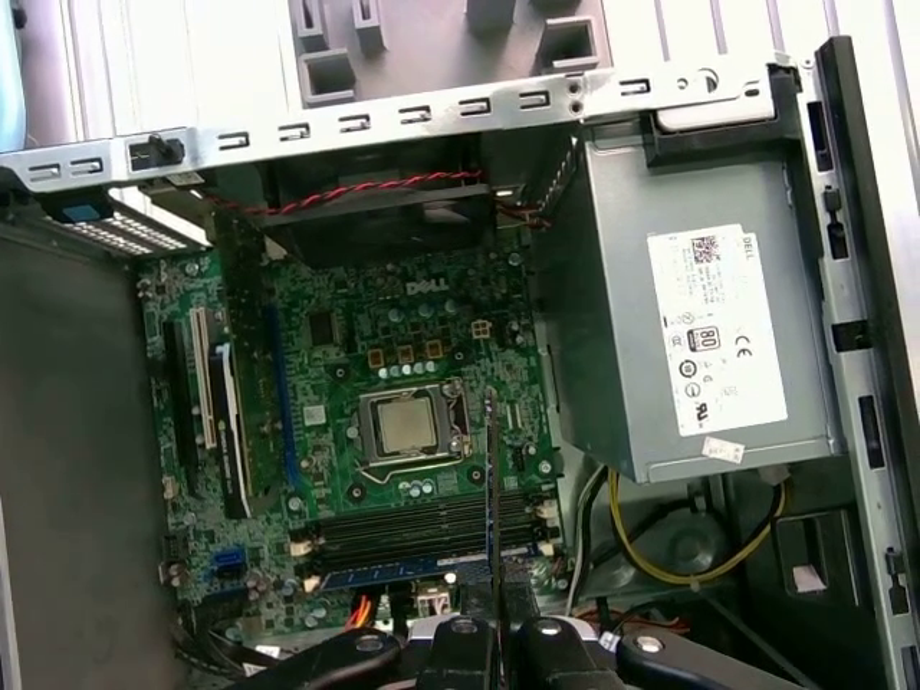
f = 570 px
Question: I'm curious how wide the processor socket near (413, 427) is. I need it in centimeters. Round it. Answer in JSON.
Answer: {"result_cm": 7}

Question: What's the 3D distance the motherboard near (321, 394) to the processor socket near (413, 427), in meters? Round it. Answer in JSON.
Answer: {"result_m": 0.06}

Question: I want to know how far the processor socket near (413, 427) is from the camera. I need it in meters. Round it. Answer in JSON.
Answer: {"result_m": 0.35}

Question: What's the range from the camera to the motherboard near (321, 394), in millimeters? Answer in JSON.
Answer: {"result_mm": 357}

